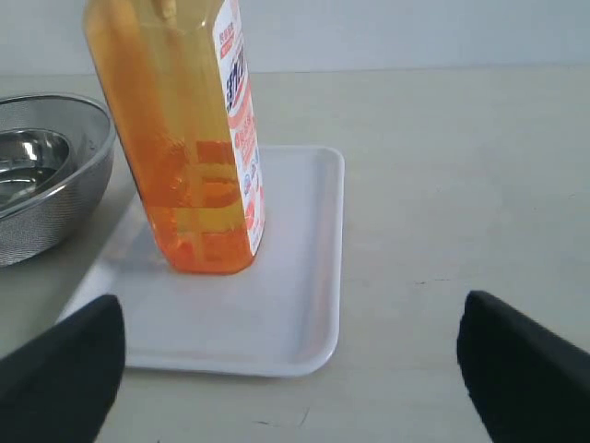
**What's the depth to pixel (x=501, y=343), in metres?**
0.098

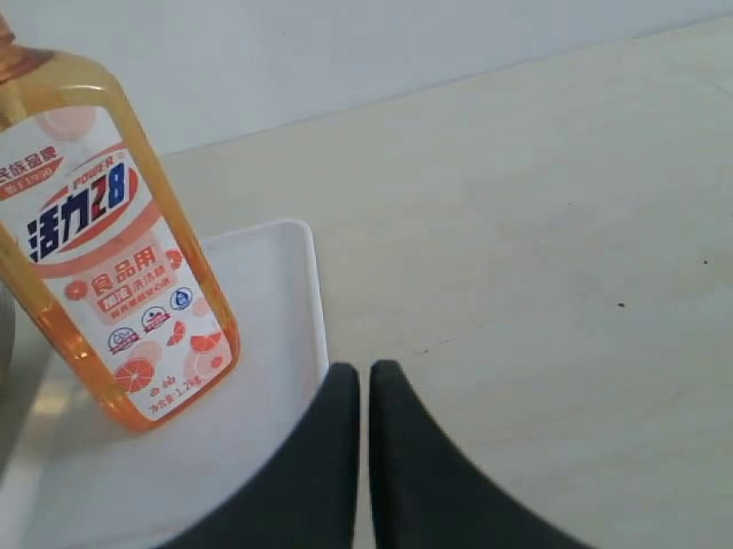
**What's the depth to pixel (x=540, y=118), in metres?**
0.564

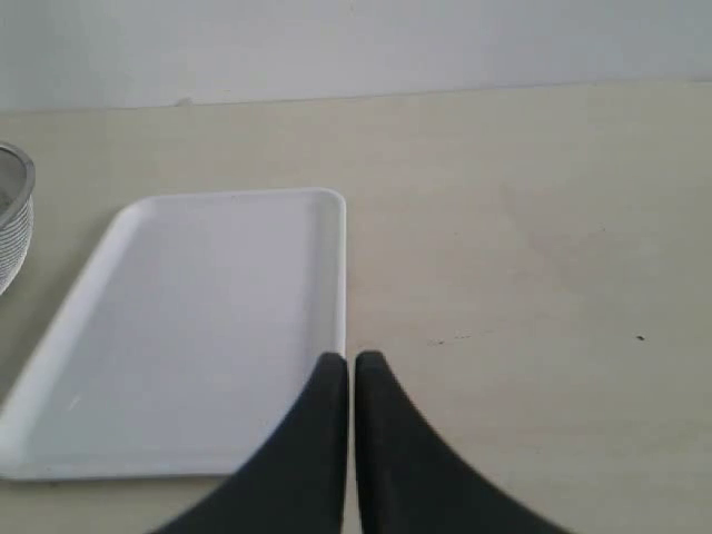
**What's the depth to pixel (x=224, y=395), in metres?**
0.343

